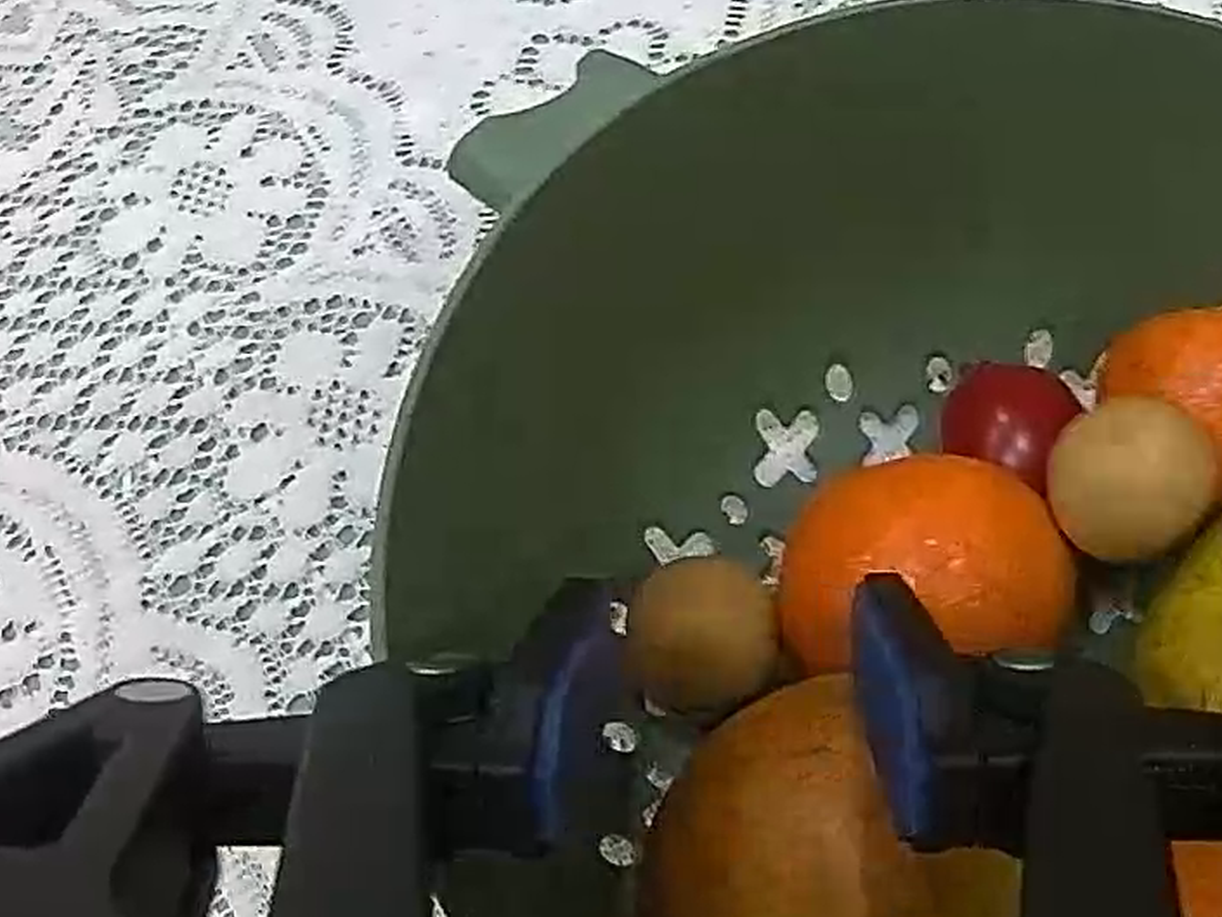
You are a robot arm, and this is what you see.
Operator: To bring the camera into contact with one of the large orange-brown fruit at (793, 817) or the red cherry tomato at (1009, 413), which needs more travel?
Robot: the red cherry tomato
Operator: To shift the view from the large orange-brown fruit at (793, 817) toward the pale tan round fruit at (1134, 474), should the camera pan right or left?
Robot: right
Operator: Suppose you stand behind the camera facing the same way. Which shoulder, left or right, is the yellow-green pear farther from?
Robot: left
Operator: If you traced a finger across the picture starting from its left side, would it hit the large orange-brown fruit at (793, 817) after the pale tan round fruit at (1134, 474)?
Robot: no
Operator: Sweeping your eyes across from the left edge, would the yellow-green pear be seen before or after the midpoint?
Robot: after
